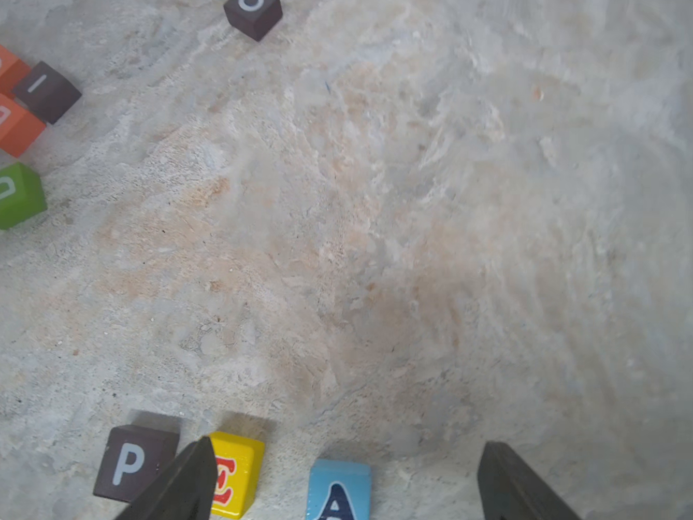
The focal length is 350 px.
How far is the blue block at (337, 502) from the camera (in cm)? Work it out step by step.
Physical size ≈ 2.9 cm
Opposite edges: (307, 500), (370, 506)
Size in pixels = √((370 − 307)² + (506 − 500)²) = 63 px
Depth = focal length × physical size ÷ size in pixels = 350 × 2.9 ÷ 63 = 16.1 cm
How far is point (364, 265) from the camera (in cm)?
21.3
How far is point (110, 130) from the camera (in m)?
0.254
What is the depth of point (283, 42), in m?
0.266
